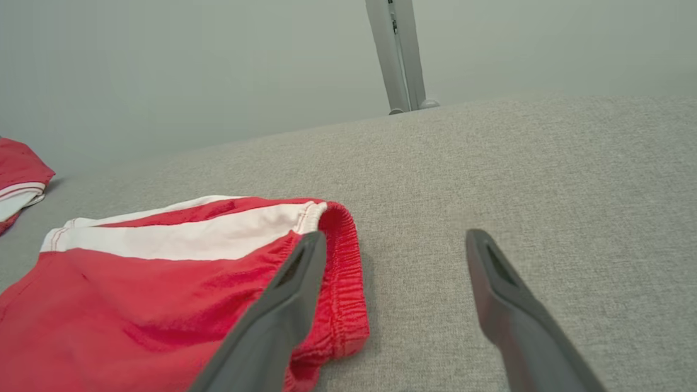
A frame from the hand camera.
(1) So how far away from us is the garment seen at (x=163, y=292) in this picture? (Unit: centimetres) Roughly is fine.
Solution: 22 centimetres
(2) the camera and the spot at (x=87, y=247) less than 16 centimetres apart?
Solution: no
(3) what depth is the spot at (x=609, y=342) at
(Unit: centimetres) Roughly is fine.
Solution: 15 centimetres
(4) From the camera's viewpoint, is the spot at (x=422, y=356) closer in than the spot at (x=54, y=134)?
Solution: yes
(5) whats closer to the camera the spot at (x=61, y=129) or the spot at (x=571, y=273)
Solution: the spot at (x=571, y=273)
